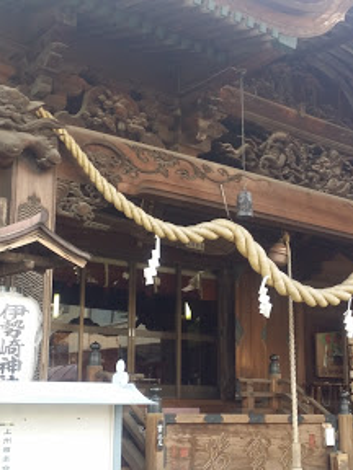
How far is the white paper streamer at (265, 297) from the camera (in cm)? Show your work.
Endpoints: (264, 276), (267, 318)
Real size: about 33.4 cm
Size in the image = sqrt((267 - 264)^2 + (318 - 276)^2) = 42 px
Focal length: about 710 px
Distance from the camera = focal length * real size / size in the image = 710 * 33.4 / 42 = 564.6 cm
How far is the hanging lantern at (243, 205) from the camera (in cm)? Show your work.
Endpoints: (244, 189), (245, 218)
Real size: about 23.8 cm
Size in the image = sqrt((245 - 244)^2 + (218 - 189)^2) = 29 px
Distance from the camera = focal length * real size / size in the image = 710 * 23.8 / 29 = 582.7 cm
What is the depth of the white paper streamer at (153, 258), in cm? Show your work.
Endpoints: (159, 237), (146, 285)
Real size: about 36.4 cm
Size in the image = sqrt((159 - 146)^2 + (285 - 237)^2) = 50 px
Distance from the camera = focal length * real size / size in the image = 710 * 36.4 / 50 = 516.9 cm
